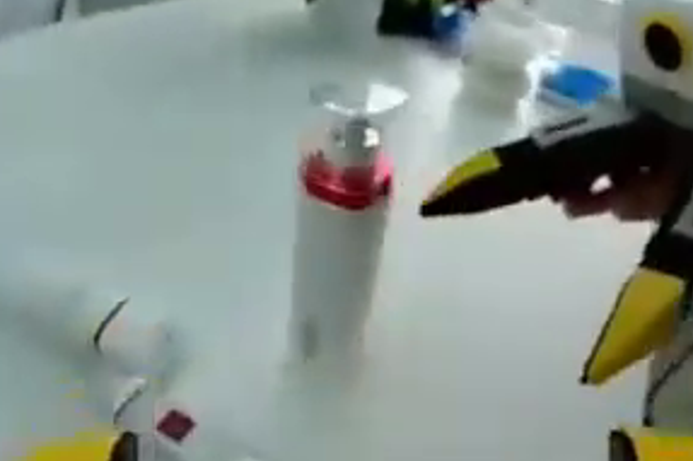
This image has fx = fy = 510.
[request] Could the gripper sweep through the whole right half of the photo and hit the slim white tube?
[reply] No.
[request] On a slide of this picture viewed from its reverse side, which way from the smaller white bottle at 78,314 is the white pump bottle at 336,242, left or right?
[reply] Left.
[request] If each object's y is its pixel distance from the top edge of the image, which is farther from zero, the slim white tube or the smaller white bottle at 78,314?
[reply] The slim white tube.
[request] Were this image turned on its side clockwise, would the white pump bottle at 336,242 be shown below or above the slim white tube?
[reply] Below.
